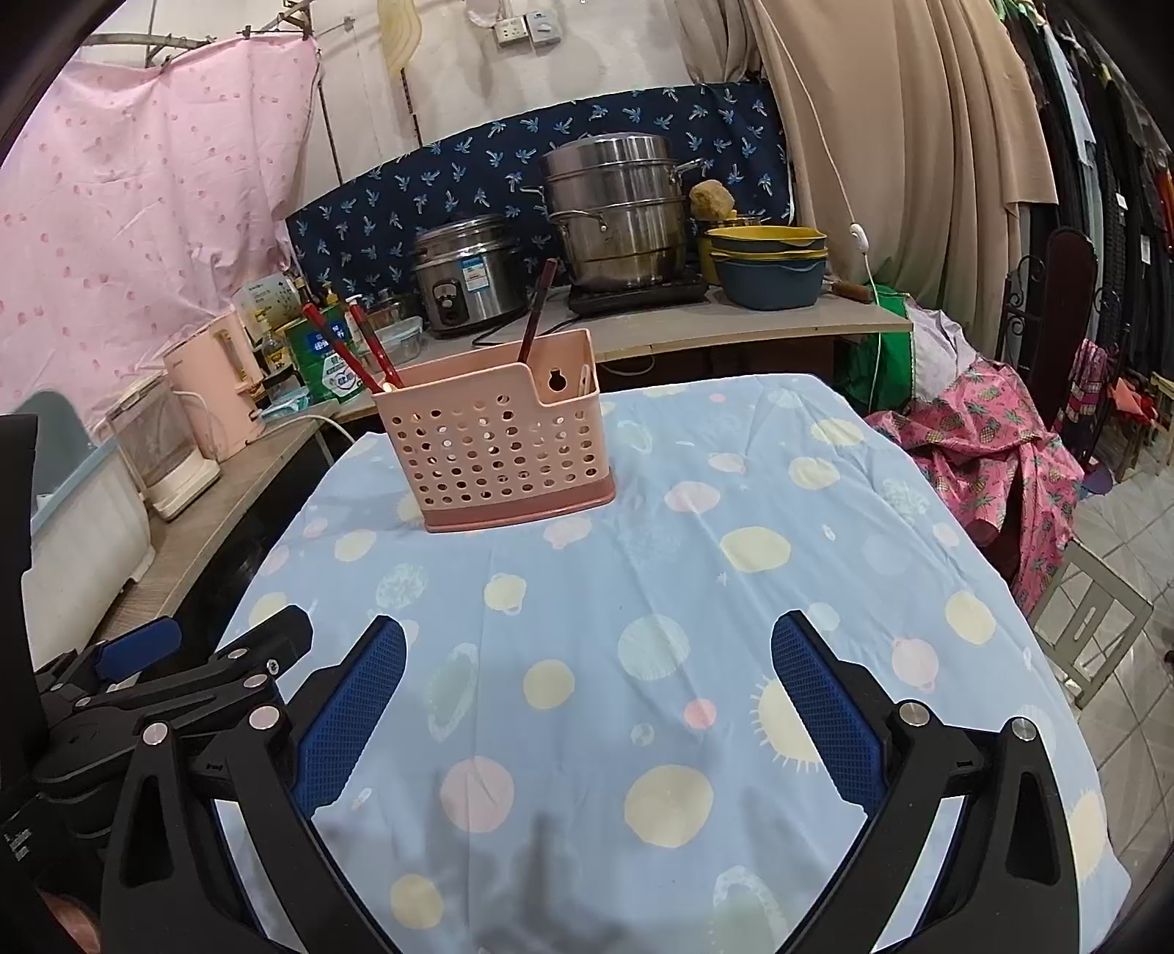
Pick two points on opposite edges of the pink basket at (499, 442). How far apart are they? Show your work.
True span ≈ 15.9 cm
Edge pixels: (478, 349), (514, 522)
Span in the image = √((514 − 478)² + (522 − 349)²) = 177 px
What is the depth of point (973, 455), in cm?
63.4
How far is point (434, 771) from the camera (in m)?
0.224
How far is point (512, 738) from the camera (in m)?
0.238
